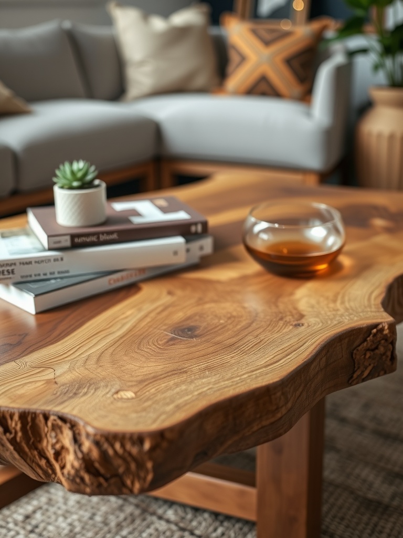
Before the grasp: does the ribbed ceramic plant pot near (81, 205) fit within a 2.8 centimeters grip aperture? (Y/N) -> N
